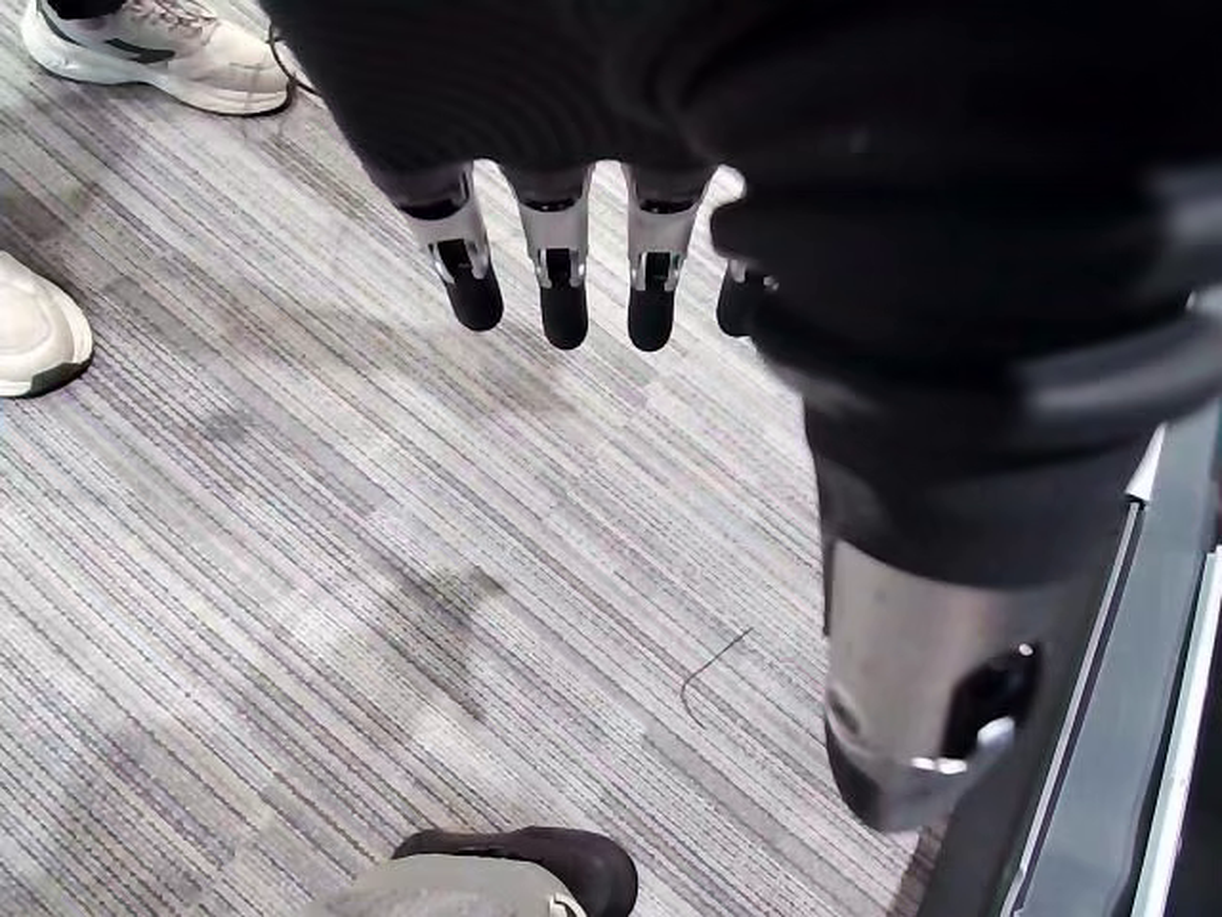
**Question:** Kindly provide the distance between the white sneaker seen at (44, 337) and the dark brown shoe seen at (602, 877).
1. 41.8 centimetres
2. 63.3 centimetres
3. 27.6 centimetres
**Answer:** 2. 63.3 centimetres

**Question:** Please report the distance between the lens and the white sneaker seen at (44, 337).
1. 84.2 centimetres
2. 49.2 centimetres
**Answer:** 2. 49.2 centimetres

